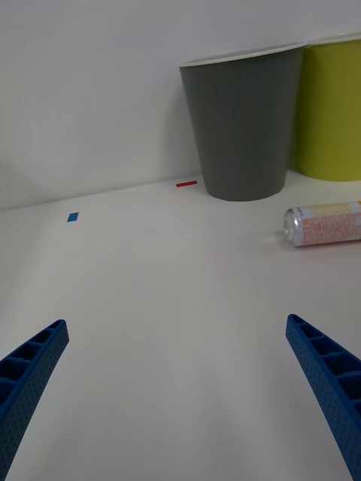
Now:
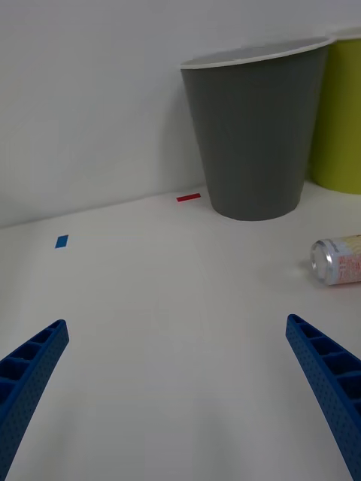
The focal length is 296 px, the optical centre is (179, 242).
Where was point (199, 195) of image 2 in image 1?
[196, 182]
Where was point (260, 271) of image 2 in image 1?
[241, 238]
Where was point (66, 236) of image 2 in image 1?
[76, 213]
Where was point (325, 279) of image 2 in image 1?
[292, 240]
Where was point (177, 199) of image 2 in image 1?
[176, 185]
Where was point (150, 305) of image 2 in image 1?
[145, 261]
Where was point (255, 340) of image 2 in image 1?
[229, 284]
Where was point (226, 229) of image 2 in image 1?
[217, 207]
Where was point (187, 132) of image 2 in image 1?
[187, 125]
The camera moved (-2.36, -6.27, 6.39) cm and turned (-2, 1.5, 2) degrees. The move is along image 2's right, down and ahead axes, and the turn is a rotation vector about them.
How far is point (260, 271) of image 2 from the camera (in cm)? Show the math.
Same point in image 1: (241, 238)
Lens distortion: small
Without the rotation = (241, 238) rotated by (2, -1.5, -2) degrees = (233, 226)
Disparity in y = 226 - 271 = -45 px
Pixels from centre = 226 - 242 = -16 px
Depth = (focal length * move down - pixels from centre * move ahead) / disparity = (296 * (-6.27) - (-16) * 6.39) / (-45) = (-1855.92 - (-102.24)) / (-45) = -1753.68 / (-45) = 39.0 cm
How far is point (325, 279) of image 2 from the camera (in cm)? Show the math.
Same point in image 1: (292, 240)
Lens distortion: small
Without the rotation = (292, 240) rotated by (2, -1.5, -2) degrees = (283, 226)
Disparity in y = 226 - 279 = -53 px
Pixels from centre = 226 - 242 = -16 px
Depth = (focal length * move down - pixels from centre * move ahead) / disparity = (296 * (-6.27) - (-16) * 6.39) / (-53) = (-1855.92 - (-102.24)) / (-53) = -1753.68 / (-53) = 33.1 cm
